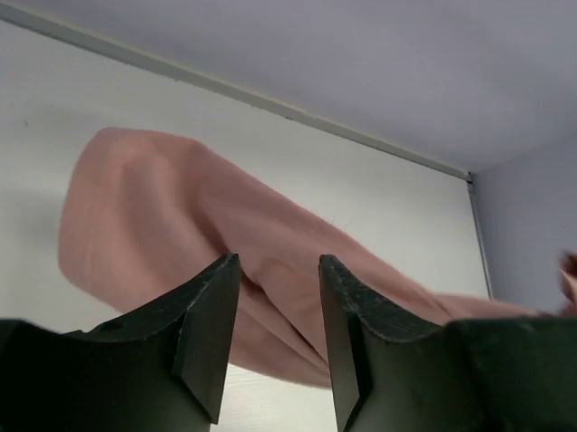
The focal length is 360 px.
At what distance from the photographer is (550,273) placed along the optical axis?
0.77 meters

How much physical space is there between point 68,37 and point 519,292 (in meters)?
1.01

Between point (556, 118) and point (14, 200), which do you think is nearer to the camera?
point (14, 200)

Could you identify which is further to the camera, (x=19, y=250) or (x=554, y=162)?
(x=554, y=162)

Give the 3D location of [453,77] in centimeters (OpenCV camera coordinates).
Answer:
(28.8, -24.3, 61.7)

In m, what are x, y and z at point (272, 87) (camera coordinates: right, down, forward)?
(-0.028, -0.232, 0.641)

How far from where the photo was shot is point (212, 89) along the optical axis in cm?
59.6

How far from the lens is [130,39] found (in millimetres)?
538

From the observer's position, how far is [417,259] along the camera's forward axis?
28.71 inches

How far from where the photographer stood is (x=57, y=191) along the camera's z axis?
429 mm

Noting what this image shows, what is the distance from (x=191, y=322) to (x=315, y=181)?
577mm

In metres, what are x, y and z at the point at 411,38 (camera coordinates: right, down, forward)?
(0.187, -0.270, 0.537)

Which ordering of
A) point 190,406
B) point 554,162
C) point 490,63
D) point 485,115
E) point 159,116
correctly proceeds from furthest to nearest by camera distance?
point 554,162 > point 485,115 > point 490,63 > point 159,116 > point 190,406

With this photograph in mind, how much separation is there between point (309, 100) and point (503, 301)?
663mm

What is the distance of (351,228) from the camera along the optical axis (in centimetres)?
66.0

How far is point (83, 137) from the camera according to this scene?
465mm

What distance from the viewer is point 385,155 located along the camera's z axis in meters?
0.78

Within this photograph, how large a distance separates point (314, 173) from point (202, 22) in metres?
0.30

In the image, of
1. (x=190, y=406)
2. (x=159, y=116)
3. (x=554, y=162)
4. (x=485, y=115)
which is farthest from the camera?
(x=554, y=162)

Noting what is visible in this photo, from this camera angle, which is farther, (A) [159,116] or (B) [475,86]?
(B) [475,86]

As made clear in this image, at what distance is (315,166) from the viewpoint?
660mm

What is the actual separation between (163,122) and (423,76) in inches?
17.35

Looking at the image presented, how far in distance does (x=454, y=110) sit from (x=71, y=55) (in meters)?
0.67
